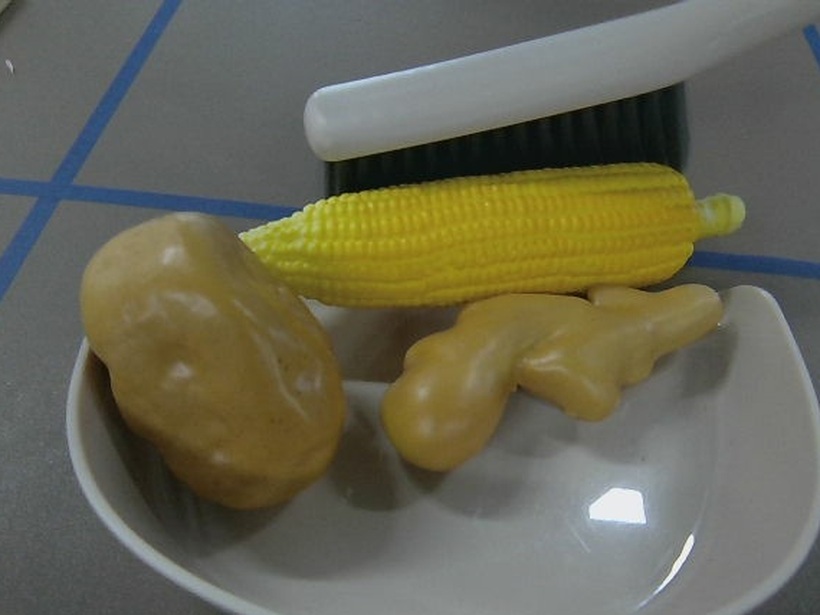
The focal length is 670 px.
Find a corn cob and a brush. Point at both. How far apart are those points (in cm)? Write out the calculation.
Corn cob: at (452, 241), depth ≈ 22.3 cm
Brush: at (593, 94), depth ≈ 21.3 cm
Gap across the image ≈ 6.3 cm
Depth gap = 22.3 − 21.3 = 1.0 cm
Total distance = √(gap across the image² + depth gap²) = √(6.3² + 1.0²) = 6.4 cm
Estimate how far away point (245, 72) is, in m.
0.366
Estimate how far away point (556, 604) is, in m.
0.207
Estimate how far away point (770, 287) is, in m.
0.291
